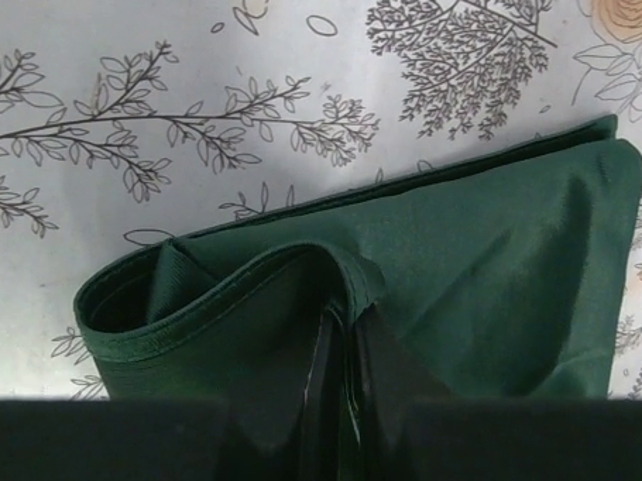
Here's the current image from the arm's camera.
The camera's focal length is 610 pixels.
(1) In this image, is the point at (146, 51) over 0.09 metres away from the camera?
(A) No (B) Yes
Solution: B
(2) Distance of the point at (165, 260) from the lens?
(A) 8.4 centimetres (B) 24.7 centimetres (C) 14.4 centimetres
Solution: C
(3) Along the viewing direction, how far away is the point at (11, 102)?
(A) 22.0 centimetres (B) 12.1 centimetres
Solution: B
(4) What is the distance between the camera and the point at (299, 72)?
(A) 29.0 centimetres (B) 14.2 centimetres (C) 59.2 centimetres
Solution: B
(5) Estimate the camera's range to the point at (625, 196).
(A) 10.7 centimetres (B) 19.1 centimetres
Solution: B
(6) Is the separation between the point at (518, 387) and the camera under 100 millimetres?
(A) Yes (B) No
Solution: B
